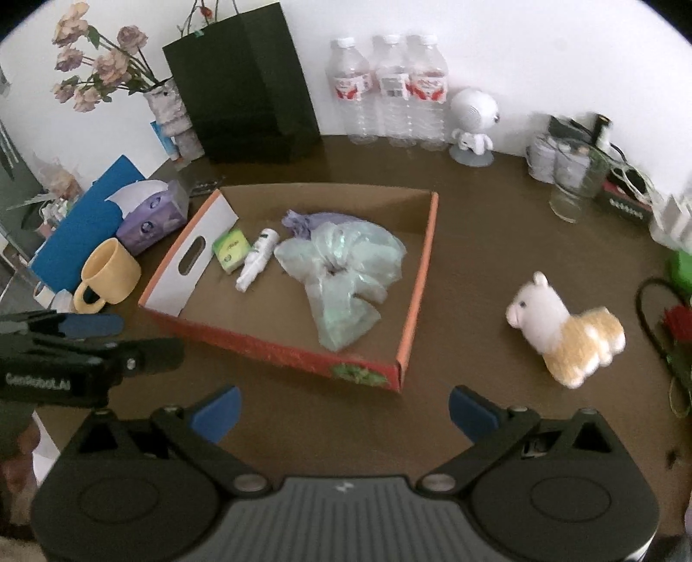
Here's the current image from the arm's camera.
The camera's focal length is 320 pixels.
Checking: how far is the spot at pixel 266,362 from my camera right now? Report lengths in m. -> 0.354 m
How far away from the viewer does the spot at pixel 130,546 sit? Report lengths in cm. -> 3.2 cm
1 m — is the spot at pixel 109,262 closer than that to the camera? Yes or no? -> Yes
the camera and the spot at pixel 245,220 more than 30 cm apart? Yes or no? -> Yes
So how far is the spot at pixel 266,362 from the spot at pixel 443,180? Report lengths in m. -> 0.386 m
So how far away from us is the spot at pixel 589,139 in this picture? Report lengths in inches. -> 14.3 in
